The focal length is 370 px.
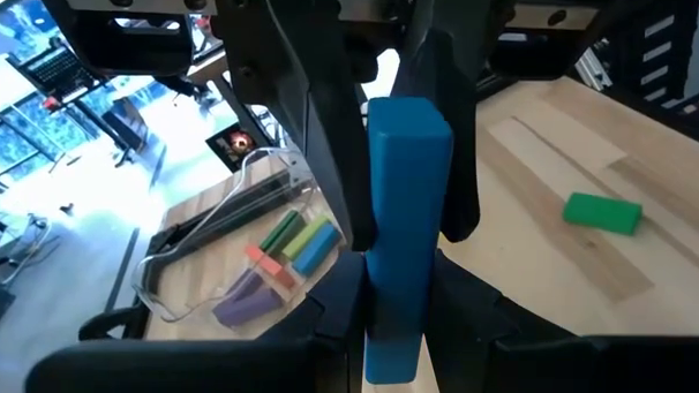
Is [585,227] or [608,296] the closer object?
[608,296]

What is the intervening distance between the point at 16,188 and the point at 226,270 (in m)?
4.866

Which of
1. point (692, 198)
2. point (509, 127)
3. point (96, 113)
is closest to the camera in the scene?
point (692, 198)

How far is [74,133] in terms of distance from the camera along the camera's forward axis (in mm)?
3883

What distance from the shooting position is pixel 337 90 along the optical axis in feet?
0.287

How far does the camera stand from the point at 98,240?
9.824 ft

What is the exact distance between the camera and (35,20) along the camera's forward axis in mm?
3330

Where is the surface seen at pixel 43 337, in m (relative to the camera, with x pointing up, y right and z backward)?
(-0.879, -1.913, -2.322)

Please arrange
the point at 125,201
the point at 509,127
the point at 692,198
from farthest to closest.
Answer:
the point at 125,201, the point at 509,127, the point at 692,198

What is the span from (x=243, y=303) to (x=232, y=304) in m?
0.019

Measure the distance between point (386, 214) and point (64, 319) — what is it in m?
3.031

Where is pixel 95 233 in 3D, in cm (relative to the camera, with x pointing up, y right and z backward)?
(-31.1, -214.0, -314.3)

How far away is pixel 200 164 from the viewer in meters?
3.188

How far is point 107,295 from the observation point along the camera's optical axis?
234.5 centimetres

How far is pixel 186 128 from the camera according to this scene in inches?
155.24

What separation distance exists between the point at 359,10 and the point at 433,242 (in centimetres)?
8.5

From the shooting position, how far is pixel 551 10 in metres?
0.126

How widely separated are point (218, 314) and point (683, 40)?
0.797 meters

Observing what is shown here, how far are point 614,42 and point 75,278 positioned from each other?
3.332 m

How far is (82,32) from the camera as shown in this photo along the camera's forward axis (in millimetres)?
116

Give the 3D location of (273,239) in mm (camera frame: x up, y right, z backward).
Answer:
(-60, -106, -528)

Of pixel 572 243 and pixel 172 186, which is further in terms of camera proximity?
pixel 172 186

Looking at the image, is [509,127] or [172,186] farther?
[172,186]
